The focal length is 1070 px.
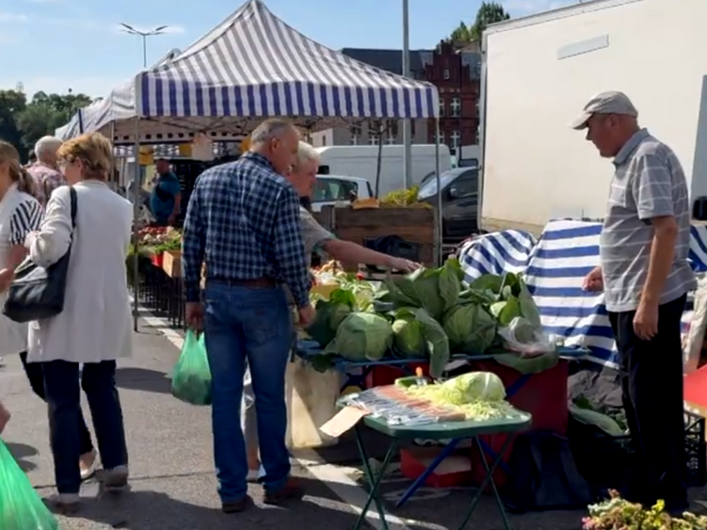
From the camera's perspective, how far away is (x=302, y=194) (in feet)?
20.1

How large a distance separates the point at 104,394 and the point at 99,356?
251 mm

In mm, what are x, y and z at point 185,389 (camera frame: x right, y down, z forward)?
(-946, 702, 5988)

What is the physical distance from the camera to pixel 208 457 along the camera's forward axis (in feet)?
21.3

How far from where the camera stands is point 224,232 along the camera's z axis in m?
5.15

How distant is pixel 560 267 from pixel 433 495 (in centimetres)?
270

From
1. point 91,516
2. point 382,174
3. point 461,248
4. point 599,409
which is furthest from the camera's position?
point 382,174

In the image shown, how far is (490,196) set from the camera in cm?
1207

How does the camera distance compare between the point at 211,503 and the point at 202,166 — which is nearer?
the point at 211,503

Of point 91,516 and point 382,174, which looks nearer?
point 91,516

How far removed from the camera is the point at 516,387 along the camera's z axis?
5630 millimetres

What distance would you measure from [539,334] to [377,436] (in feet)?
4.47

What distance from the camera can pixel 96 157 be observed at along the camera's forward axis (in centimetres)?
537

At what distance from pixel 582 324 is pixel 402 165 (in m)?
18.3

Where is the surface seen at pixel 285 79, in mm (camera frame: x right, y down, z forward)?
(-697, -1906, 10908)

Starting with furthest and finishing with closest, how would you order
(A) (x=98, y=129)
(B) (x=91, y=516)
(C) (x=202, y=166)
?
(C) (x=202, y=166)
(A) (x=98, y=129)
(B) (x=91, y=516)

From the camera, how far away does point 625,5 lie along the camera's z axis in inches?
384

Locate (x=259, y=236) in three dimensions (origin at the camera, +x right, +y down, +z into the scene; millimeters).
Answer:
(-454, -136, 5119)

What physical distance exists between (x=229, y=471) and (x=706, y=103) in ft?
17.4

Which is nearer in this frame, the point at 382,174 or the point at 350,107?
the point at 350,107

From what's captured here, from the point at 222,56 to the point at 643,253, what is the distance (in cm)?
718

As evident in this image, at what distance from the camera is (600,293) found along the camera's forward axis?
7.09 meters

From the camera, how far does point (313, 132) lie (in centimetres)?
1640
